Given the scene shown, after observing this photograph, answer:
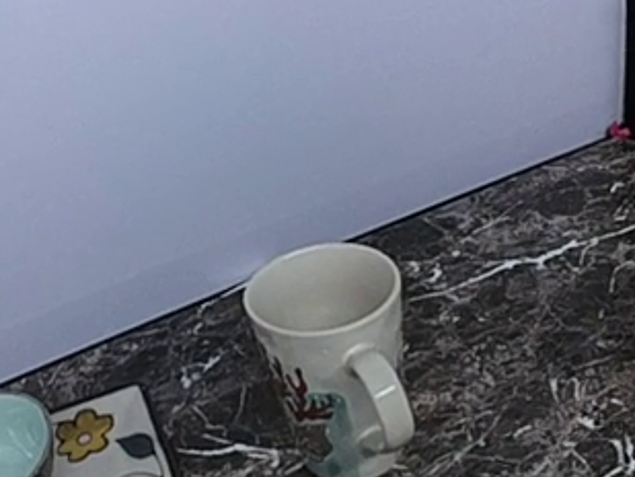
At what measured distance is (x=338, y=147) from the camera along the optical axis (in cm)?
70.2

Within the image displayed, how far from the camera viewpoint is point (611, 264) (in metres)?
0.611

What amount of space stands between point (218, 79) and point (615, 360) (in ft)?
1.352

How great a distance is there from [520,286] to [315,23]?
30.6 centimetres

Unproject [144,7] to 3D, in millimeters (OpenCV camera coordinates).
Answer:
(-146, -195, 563)

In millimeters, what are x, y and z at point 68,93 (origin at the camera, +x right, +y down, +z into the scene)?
(-210, -123, 563)

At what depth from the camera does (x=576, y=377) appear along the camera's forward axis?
0.497m

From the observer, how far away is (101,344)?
25.97 inches

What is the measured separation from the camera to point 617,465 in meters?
0.418

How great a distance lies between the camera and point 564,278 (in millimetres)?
604

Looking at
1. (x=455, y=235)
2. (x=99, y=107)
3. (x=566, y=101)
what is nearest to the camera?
(x=99, y=107)

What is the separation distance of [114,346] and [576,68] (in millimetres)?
619

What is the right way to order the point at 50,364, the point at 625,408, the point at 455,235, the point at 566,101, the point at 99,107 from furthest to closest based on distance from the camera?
the point at 566,101
the point at 455,235
the point at 50,364
the point at 99,107
the point at 625,408

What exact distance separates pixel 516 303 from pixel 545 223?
5.45 inches

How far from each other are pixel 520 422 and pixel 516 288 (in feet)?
0.529

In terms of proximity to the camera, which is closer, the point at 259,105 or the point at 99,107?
the point at 99,107

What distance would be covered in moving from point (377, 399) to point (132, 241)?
1.186 ft

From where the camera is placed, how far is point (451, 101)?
74.4cm

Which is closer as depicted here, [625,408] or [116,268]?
[625,408]

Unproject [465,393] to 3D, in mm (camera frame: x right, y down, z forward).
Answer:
(109, 114, 504)

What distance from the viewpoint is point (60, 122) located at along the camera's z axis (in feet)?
1.863

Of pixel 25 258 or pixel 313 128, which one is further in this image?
pixel 313 128

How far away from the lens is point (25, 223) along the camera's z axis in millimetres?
586
